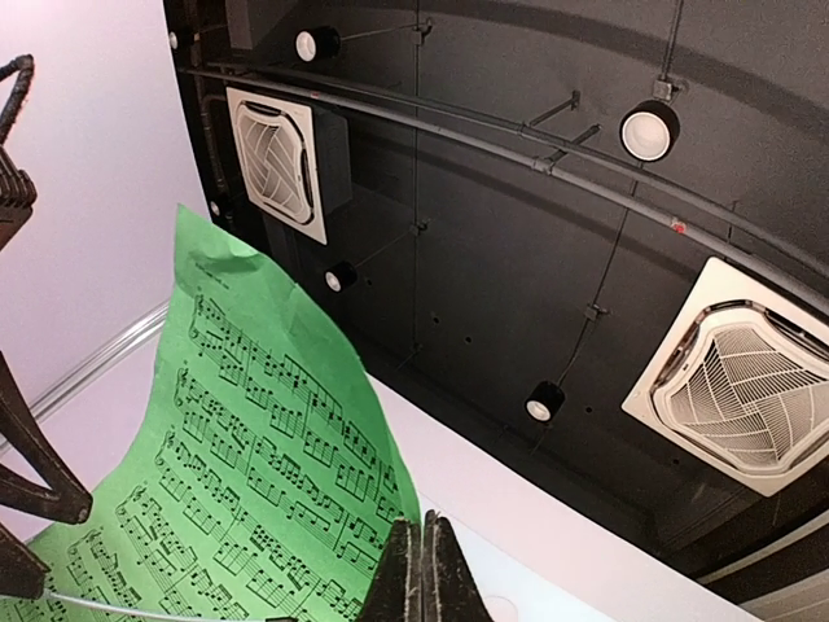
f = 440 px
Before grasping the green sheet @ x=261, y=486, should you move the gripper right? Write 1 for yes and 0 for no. 0
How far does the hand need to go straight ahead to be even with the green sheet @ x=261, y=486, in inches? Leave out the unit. 2.4
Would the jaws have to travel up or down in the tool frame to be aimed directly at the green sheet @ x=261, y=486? down
